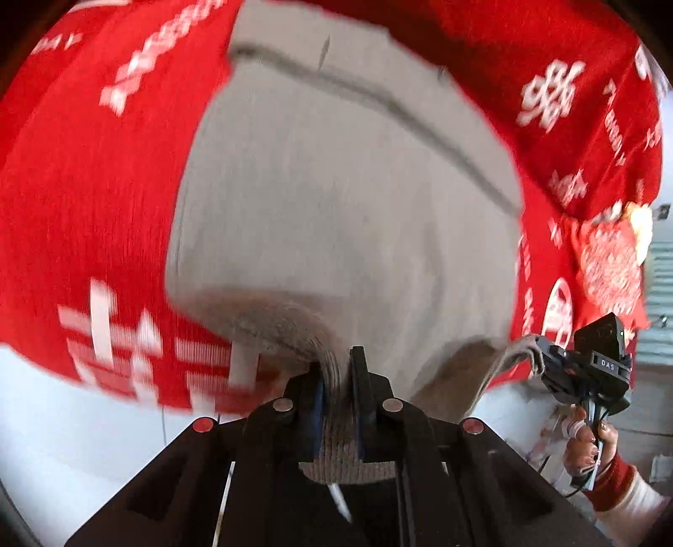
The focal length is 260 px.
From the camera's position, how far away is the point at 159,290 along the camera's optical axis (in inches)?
5.41

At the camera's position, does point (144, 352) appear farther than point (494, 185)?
No

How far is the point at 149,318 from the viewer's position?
0.136m

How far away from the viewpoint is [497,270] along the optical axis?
0.312 meters

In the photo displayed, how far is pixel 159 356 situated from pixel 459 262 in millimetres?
292

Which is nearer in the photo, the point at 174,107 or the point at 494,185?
the point at 174,107

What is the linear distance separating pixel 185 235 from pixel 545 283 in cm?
65.0

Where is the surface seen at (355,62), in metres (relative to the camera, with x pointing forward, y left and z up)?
(0.196, -0.018, 0.233)

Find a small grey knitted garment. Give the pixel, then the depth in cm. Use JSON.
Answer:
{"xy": [337, 202], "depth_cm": 19.0}

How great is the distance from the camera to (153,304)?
136 mm

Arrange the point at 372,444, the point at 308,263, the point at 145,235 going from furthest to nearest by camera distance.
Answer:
the point at 308,263, the point at 145,235, the point at 372,444

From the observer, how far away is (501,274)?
317 mm

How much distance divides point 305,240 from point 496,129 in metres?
0.491

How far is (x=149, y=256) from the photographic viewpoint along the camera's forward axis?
132 mm

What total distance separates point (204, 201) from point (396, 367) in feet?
0.656

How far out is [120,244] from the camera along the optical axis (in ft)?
0.394

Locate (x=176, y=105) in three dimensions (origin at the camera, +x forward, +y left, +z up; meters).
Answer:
(0.130, 0.121, 0.134)

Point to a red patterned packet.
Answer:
(610, 269)

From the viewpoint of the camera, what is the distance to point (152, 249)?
13.2 centimetres
